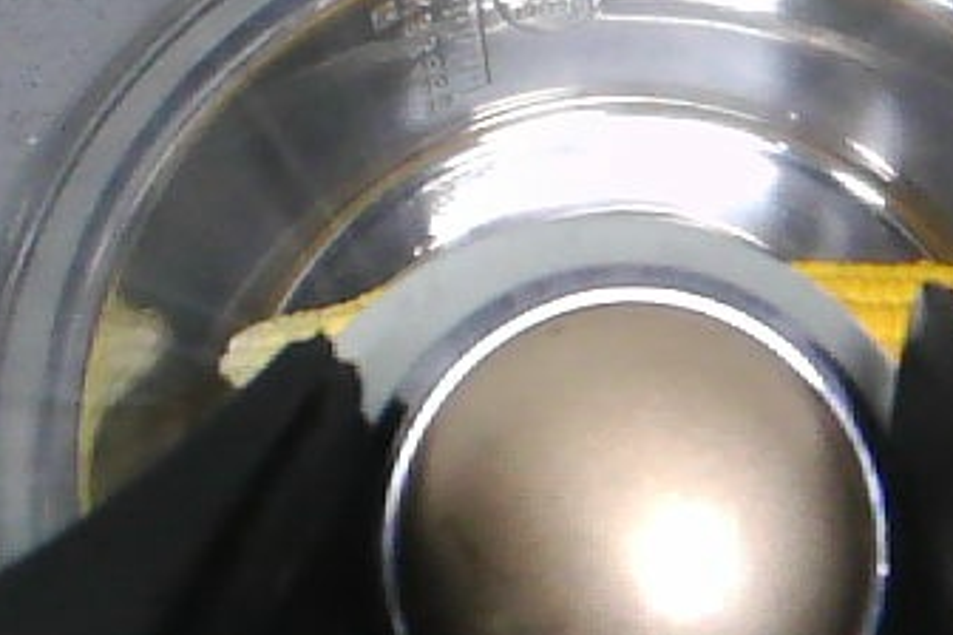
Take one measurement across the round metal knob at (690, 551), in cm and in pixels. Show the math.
True span ≈ 3.7 cm
Edges: (389, 551), (880, 551)
Span in pixels = 880 - 389 = 491 px
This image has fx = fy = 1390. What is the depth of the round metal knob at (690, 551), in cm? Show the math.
Distance = focal length * true span / span in pixels = 1390 * 3.7 / 491 = 10.5 cm
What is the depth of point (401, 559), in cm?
10.4
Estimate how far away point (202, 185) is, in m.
0.210
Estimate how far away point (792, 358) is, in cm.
11.1
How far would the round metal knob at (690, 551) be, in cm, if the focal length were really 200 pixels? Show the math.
Distance = focal length * true span / span in pixels = 200 * 3.7 / 491 = 1.5 cm
